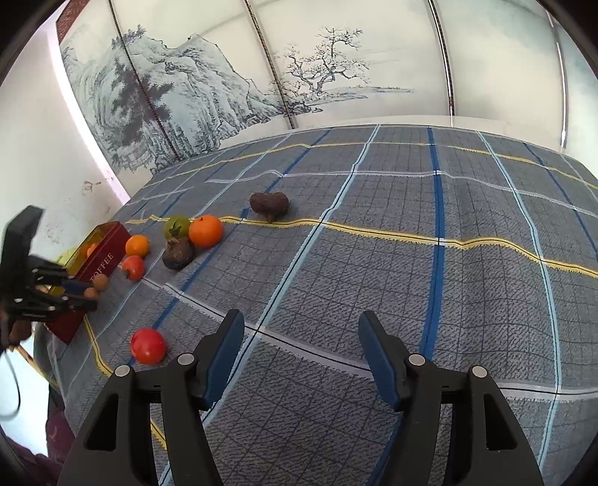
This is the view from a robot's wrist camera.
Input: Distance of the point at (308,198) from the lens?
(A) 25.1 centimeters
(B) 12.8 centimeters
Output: A
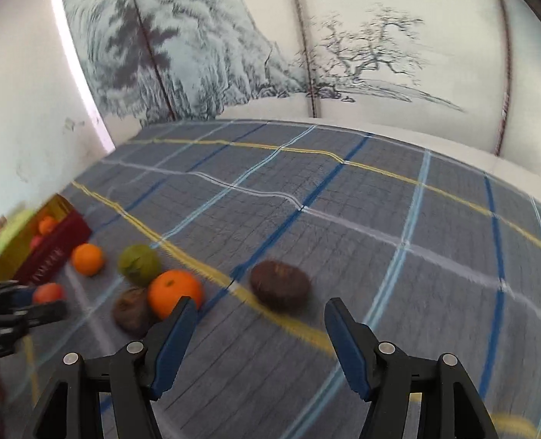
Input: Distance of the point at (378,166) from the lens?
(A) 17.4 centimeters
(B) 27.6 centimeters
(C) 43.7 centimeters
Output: B
